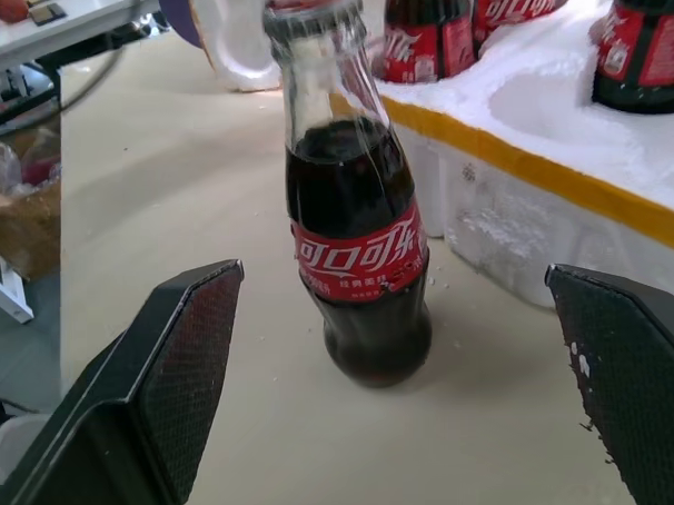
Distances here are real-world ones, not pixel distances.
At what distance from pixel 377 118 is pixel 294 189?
1.48 inches

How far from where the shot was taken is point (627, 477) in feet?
0.239

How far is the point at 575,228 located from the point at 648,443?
4.97 inches

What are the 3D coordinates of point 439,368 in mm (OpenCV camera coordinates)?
(55, 62, 234)

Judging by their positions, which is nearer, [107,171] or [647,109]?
[647,109]

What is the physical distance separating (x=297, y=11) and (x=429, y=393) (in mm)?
185

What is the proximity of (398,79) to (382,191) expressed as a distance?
0.395ft

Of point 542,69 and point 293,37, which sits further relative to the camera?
point 542,69

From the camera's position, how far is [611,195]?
6.09 inches

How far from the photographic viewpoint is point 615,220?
0.159 metres

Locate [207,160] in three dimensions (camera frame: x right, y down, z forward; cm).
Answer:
(-12.4, -8.8, 41.6)

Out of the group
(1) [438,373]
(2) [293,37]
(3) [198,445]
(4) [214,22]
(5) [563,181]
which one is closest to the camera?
(3) [198,445]

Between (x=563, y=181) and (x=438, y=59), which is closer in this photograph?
(x=563, y=181)

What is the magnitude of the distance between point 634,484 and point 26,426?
465 mm

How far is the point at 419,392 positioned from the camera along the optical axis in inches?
8.97

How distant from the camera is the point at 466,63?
250 mm

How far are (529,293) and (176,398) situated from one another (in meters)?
0.207

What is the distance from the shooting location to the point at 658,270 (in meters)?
0.156

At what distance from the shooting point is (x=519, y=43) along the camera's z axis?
244 mm

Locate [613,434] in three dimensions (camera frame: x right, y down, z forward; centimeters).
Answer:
(4.8, 3.2, 7.7)

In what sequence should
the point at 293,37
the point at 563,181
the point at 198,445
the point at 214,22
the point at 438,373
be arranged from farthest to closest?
the point at 214,22 > the point at 438,373 > the point at 563,181 > the point at 293,37 > the point at 198,445

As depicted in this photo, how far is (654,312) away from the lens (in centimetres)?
7.0

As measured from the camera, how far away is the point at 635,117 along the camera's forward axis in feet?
0.742
